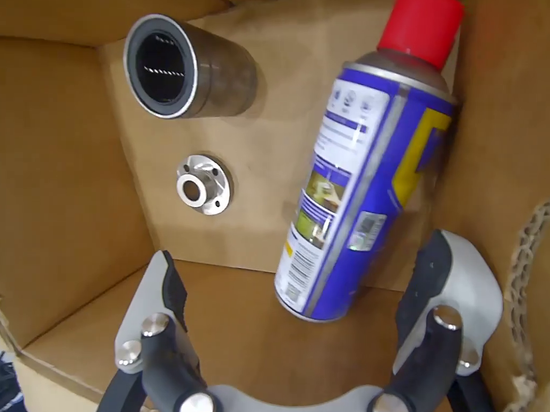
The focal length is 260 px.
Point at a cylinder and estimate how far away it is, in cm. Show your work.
Location: (172, 79)
Edges: (173, 118), (204, 30)
Size in the image = sqrt((204 - 173)^2 + (118 - 30)^2) = 93 px
True size: about 5.0 cm
Depth = focal length * true size / size in the image = 260 * 5.0 / 93 = 14.0 cm
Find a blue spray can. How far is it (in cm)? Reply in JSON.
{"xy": [391, 105], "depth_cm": 11.2}
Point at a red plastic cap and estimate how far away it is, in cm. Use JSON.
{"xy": [422, 24], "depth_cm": 10.7}
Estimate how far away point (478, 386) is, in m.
0.074
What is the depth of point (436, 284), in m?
0.088
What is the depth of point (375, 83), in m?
0.111
